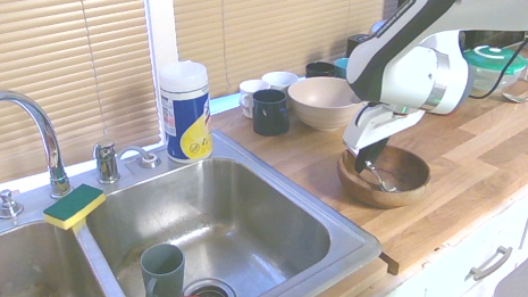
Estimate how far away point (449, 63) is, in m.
0.650
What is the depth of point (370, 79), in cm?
64.6
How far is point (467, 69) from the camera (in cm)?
64.8
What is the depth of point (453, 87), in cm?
64.2
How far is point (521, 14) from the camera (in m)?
0.473
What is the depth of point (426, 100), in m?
0.655
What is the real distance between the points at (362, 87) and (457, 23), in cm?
17.0
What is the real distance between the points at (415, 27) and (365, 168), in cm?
41.9
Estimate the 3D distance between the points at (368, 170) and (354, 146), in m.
0.142
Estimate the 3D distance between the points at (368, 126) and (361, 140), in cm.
3.0
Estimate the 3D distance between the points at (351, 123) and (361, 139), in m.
0.033
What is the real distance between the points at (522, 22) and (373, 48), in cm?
19.1
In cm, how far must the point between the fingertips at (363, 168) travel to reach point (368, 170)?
1.3
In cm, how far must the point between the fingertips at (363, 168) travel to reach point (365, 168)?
1.7
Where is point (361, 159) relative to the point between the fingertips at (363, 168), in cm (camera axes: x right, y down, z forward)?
-1.1, -2.1, -1.7
